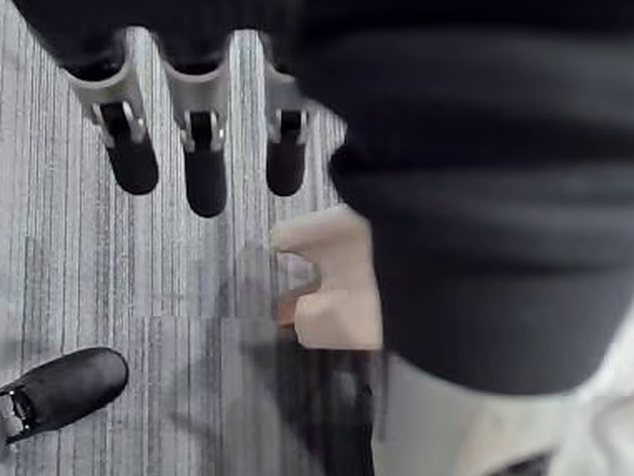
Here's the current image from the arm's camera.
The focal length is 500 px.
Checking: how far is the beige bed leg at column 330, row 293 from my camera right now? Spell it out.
Forty-two centimetres
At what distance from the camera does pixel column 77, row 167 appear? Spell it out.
Sixty-one centimetres
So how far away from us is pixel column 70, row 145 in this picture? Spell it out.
Sixty-one centimetres
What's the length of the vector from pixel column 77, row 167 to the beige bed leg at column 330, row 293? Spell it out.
Thirty-eight centimetres
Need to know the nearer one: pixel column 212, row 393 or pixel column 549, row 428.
Pixel column 549, row 428
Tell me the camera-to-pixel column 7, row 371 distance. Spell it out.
Fifty-three centimetres
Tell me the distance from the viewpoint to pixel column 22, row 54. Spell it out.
Sixty centimetres
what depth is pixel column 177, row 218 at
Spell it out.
Sixty-six centimetres
